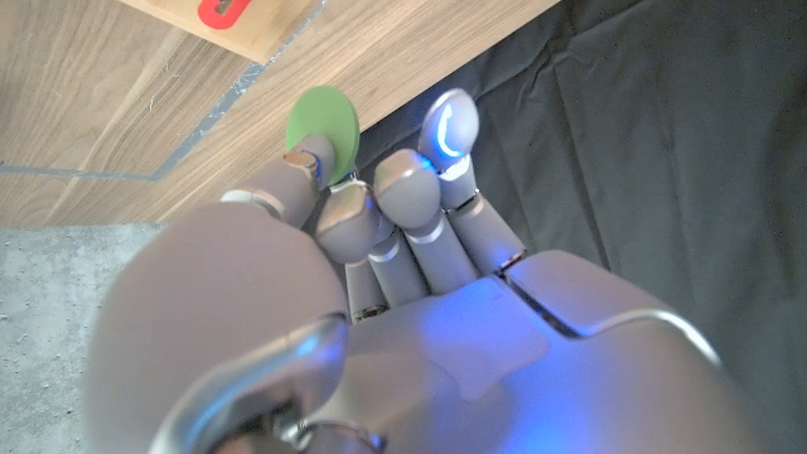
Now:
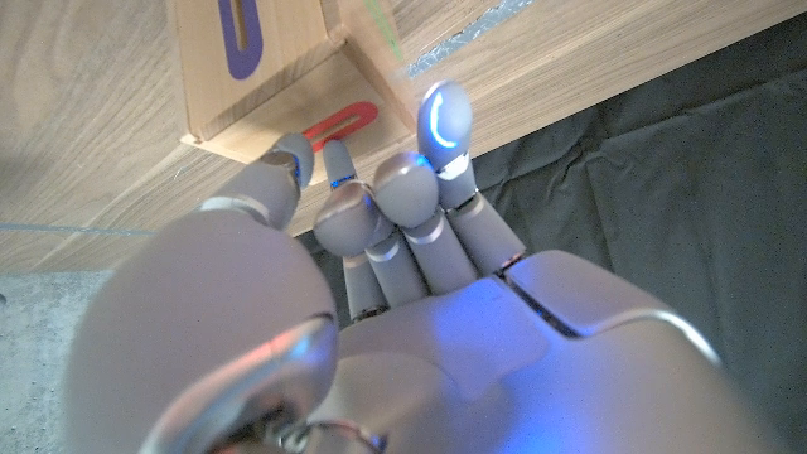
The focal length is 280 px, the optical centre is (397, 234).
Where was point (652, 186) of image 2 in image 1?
[618, 79]
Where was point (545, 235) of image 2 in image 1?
[516, 145]
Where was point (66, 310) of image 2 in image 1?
[84, 259]
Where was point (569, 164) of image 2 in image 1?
[538, 70]
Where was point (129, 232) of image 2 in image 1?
[123, 175]
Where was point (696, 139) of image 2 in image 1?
[662, 23]
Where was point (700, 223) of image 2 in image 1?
[663, 111]
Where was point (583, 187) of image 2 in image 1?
[551, 91]
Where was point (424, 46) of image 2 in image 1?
out of view
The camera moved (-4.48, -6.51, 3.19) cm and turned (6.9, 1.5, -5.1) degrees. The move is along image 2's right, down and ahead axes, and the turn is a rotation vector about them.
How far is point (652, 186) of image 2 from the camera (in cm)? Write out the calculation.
Same point in image 1: (618, 79)
Lens distortion: small, but non-square pixels can throw off triangulation
Estimated depth ~ 42.0 cm
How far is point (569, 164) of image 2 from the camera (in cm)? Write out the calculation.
Same point in image 1: (538, 70)
Lens distortion: small, but non-square pixels can throw off triangulation
Estimated depth ~ 46.5 cm
